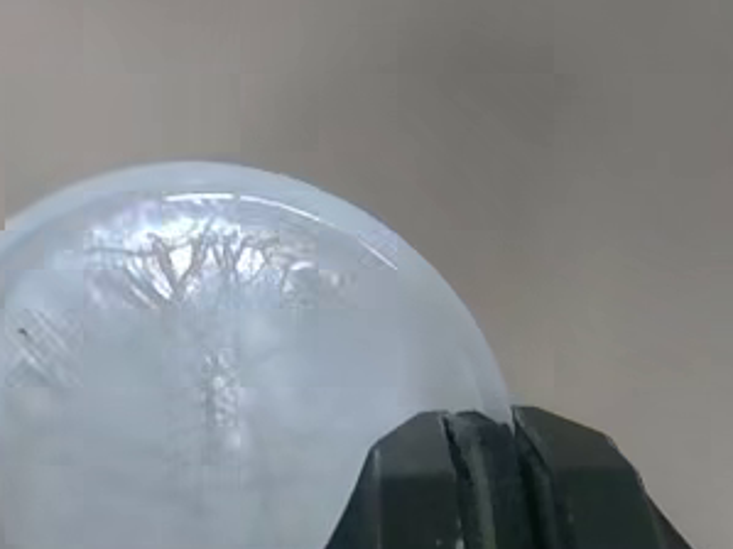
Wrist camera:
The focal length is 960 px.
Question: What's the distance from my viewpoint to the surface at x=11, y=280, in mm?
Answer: 115 mm

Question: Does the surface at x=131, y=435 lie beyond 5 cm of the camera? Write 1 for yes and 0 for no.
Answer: 1

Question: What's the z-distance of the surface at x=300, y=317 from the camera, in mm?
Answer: 113 mm

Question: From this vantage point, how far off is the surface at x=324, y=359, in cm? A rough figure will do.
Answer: 11 cm

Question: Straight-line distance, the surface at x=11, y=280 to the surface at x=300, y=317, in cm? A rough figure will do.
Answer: 3 cm

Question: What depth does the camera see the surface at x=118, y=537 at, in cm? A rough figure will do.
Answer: 11 cm

